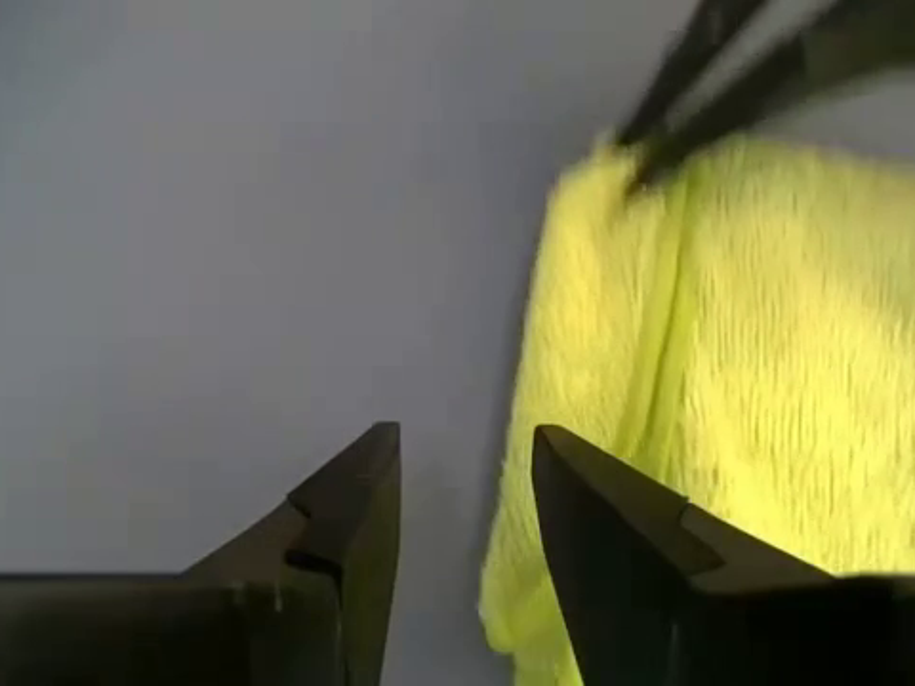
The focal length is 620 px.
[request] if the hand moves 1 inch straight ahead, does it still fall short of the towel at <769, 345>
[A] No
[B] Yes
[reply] B
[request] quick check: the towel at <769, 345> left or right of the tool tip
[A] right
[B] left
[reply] A
